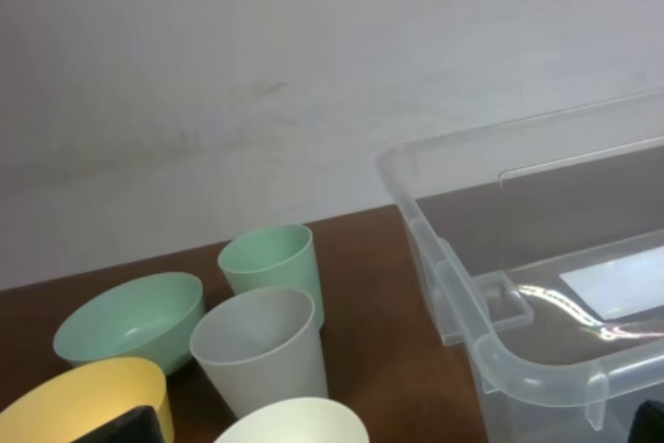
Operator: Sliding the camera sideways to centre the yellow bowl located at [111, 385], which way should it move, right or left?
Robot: Left.
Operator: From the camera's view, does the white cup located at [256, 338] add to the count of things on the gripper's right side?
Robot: No.
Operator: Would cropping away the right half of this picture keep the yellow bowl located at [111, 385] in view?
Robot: Yes.
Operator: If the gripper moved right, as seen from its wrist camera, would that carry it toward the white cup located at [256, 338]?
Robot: No.
